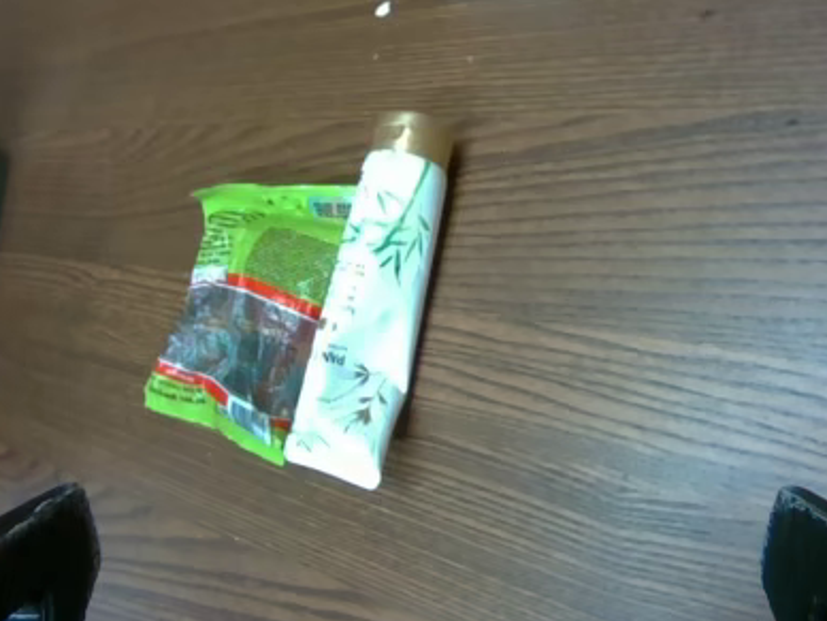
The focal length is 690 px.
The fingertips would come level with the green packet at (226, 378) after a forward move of 291mm.
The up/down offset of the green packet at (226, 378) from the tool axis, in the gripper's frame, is 170mm down.
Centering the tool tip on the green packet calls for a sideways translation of 126mm to the left.
